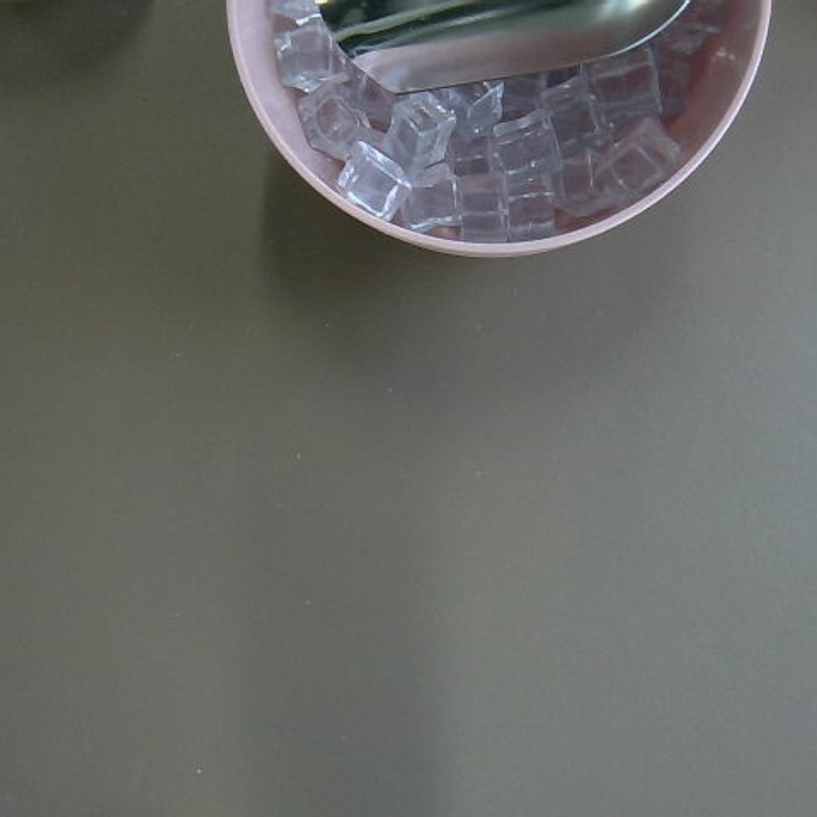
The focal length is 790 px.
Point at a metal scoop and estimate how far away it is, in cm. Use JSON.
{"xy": [412, 43], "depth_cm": 30.6}
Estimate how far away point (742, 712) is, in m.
0.36
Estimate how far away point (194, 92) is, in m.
0.39
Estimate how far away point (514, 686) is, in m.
0.37
